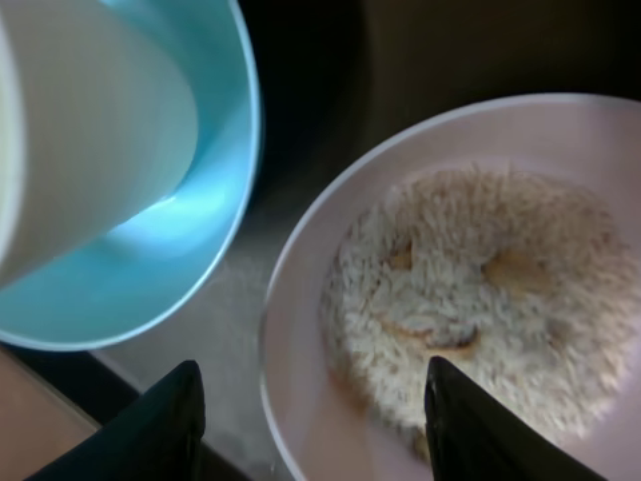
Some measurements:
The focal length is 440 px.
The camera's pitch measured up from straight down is 15 deg.
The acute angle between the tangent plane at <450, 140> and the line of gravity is 38 deg.
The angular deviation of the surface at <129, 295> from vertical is 15 deg.
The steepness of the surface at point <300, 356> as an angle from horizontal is 62 deg.
